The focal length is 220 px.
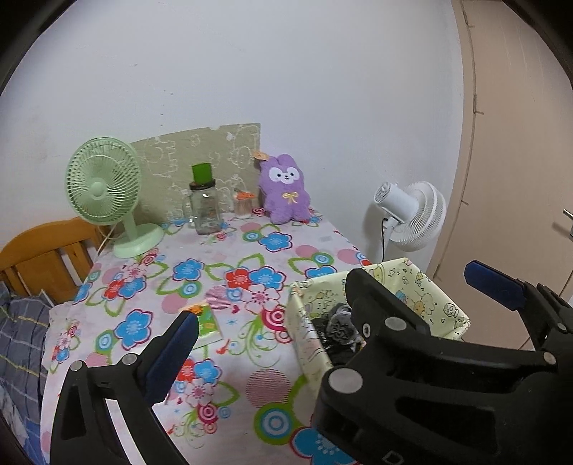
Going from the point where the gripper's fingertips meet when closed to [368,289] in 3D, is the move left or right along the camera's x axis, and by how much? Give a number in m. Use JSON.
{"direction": "right", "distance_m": 0.033}

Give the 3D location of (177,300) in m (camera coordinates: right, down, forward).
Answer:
(-0.206, 0.094, 0.364)

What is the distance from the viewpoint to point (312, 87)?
568 millimetres

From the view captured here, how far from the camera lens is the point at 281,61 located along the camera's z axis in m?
0.49

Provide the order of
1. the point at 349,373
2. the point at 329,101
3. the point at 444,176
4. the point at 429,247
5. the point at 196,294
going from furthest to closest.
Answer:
1. the point at 429,247
2. the point at 444,176
3. the point at 329,101
4. the point at 196,294
5. the point at 349,373

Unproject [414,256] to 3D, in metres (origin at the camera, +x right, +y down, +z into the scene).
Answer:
(0.761, 0.038, 1.183)

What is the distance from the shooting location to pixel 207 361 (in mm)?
269

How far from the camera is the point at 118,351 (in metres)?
0.25

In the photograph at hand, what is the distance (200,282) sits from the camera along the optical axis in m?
0.41

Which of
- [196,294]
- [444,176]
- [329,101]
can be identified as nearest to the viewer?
[196,294]

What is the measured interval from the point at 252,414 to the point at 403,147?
1.01 m

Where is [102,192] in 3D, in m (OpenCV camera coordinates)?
(-0.403, -0.125, 0.339)

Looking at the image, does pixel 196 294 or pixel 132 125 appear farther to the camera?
pixel 132 125

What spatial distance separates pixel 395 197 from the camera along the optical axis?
69.0 centimetres

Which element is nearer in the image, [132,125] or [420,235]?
[132,125]

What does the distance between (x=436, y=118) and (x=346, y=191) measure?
64.0 cm

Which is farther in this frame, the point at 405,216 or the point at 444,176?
the point at 444,176

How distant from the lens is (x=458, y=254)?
0.99m

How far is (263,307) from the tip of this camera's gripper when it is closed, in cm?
24.3

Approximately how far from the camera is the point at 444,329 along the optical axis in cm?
23.2

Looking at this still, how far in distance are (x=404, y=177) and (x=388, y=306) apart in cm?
99.6

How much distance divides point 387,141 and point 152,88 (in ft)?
2.83

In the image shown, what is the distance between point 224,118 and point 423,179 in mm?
924

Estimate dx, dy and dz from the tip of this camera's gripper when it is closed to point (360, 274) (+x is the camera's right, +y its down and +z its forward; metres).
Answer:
(0.032, -0.024, -0.035)

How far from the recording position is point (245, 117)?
0.57 m

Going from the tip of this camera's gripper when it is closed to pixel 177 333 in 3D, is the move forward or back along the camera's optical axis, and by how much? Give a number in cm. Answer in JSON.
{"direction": "back", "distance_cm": 4.3}

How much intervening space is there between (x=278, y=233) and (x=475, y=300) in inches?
45.75
